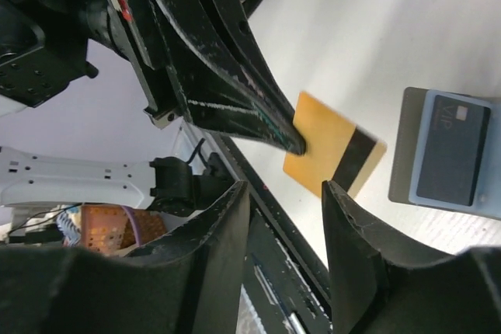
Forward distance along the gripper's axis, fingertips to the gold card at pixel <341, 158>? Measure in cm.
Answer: Around 3.3 centimeters forward.
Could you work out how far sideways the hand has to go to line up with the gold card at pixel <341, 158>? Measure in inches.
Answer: 1.2 inches to the right, roughly.
